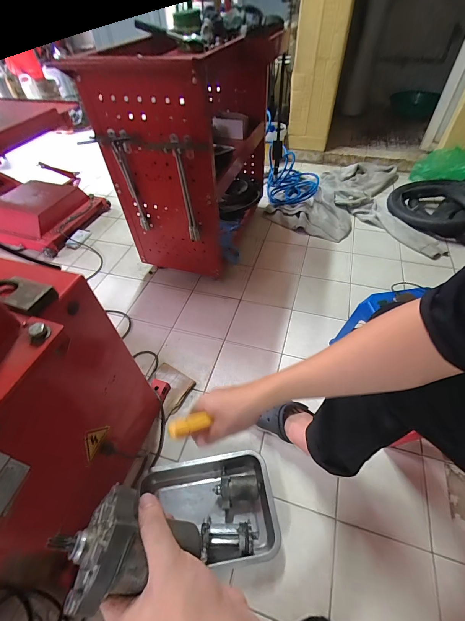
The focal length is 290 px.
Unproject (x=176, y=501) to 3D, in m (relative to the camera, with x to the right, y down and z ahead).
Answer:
(-0.136, 0.465, 0.697)

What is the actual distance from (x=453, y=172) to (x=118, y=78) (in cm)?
180.8

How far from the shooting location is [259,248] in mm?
1312

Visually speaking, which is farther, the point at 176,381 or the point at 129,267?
the point at 129,267

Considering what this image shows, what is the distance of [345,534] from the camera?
65.1 centimetres

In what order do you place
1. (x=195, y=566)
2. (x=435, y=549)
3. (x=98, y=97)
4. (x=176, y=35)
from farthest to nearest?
(x=176, y=35)
(x=98, y=97)
(x=435, y=549)
(x=195, y=566)

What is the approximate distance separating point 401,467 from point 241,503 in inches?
16.46

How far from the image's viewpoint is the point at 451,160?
163.9cm

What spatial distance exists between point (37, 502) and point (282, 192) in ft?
5.505

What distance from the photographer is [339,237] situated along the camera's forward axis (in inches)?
55.40

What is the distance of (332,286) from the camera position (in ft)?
3.852

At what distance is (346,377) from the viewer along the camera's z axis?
341 mm

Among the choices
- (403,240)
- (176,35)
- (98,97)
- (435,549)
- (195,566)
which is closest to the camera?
(195,566)

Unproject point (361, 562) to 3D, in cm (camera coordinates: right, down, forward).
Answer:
(27.9, 54.6, 61.8)

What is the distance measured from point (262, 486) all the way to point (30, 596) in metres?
0.531

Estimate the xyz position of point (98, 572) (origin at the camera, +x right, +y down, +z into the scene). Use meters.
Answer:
(-0.092, 0.180, 0.196)

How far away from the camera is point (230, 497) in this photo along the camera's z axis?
662 mm

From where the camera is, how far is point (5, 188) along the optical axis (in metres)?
1.718

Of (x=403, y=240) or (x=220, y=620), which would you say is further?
(x=403, y=240)

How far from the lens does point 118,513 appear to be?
0.217m

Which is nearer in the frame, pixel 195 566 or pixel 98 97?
pixel 195 566

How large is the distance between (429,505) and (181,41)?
5.230 ft

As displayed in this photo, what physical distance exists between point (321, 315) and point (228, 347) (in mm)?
374
